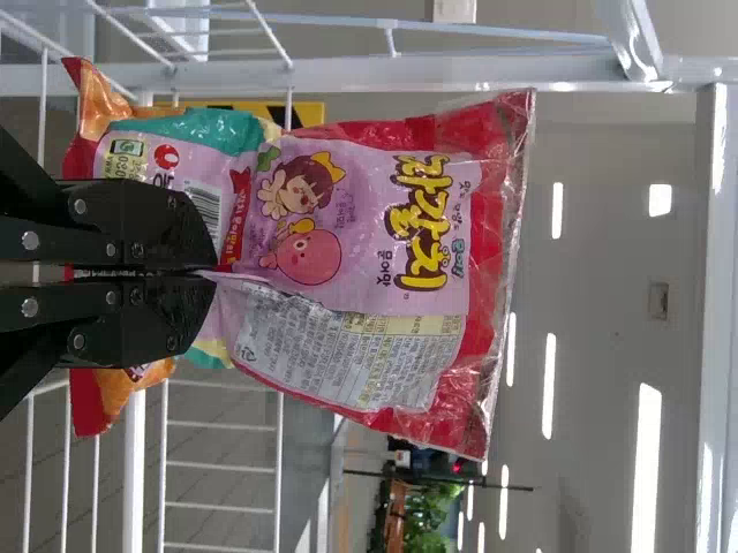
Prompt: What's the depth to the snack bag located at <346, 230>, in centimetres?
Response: I'd estimate 18.2 centimetres.

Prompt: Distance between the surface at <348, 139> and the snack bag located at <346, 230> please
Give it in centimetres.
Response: It comes to 5.1 centimetres.

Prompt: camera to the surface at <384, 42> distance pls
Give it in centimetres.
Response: Close to 122.0 centimetres.

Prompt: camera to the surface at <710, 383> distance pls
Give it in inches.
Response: 9.9 inches from the camera.

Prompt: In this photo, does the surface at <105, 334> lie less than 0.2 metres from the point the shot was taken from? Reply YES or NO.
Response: YES

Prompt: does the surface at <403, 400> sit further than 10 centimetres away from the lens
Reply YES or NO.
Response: YES

